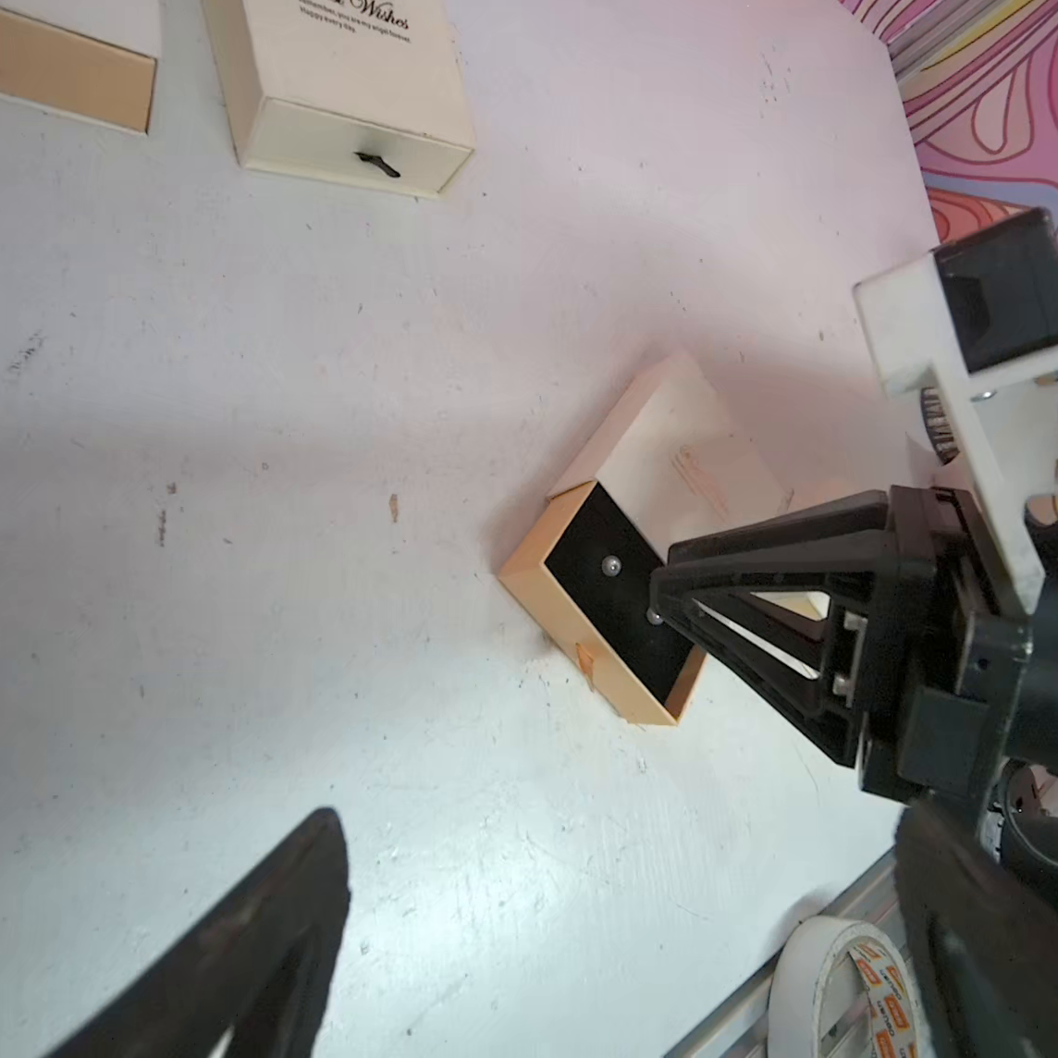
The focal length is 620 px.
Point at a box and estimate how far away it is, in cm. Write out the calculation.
Position in the image: (328, 27)
Edges: (218, 71), (460, 71)
Apparent size = 460 - 218 = 242 px
True size ~ 8.2 cm
Depth = focal length * true size / apparent size = 620 * 8.2 / 242 = 21.0 cm
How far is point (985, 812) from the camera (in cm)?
15.9
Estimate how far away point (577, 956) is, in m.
0.233
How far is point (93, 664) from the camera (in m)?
0.164
